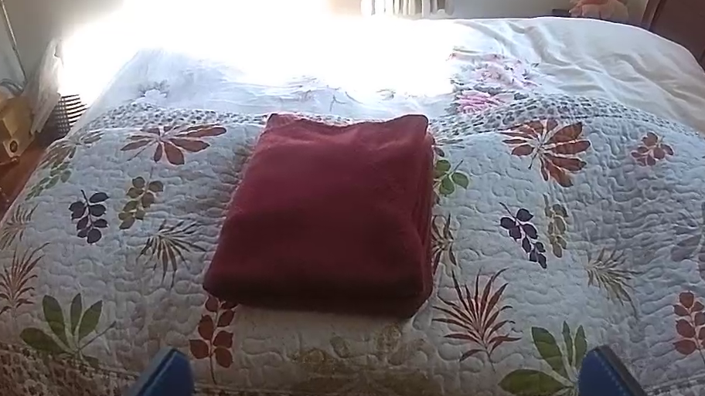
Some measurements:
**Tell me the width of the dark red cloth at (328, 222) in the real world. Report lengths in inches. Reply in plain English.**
The breadth of the dark red cloth at (328, 222) is about 9.2 inches.

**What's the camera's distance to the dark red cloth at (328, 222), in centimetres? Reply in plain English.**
The dark red cloth at (328, 222) sits 49.9 centimetres from the camera.

